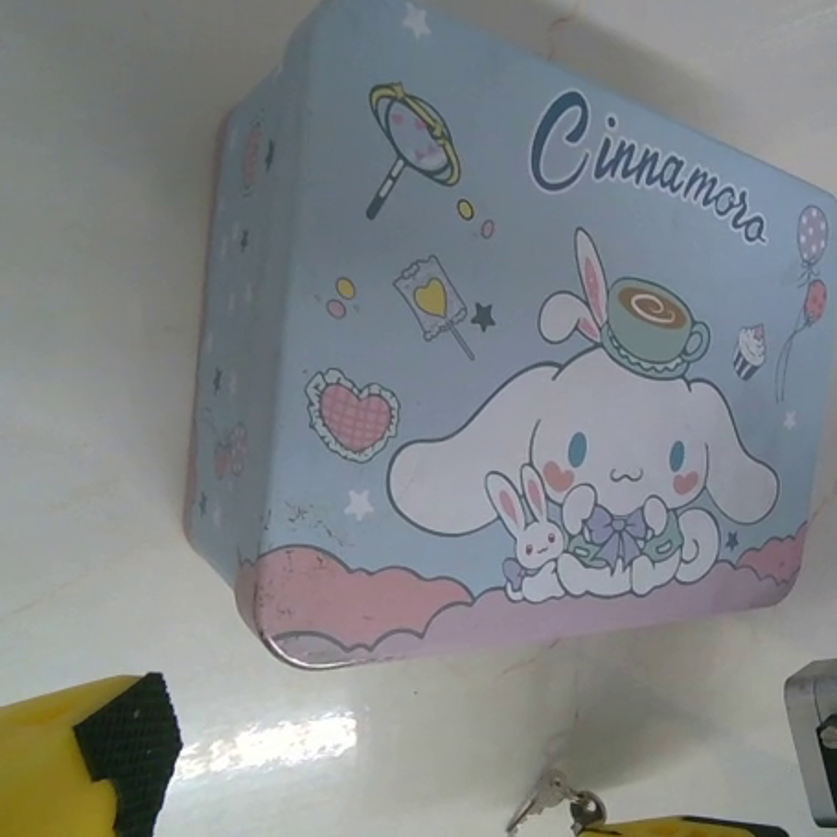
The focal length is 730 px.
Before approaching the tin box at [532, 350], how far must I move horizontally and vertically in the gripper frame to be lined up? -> Right by 2 millimeters, up by 21 millimeters
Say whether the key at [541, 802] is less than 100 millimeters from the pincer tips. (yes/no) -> No
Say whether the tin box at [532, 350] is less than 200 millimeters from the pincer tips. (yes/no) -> Yes
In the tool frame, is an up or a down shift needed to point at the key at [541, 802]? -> Down
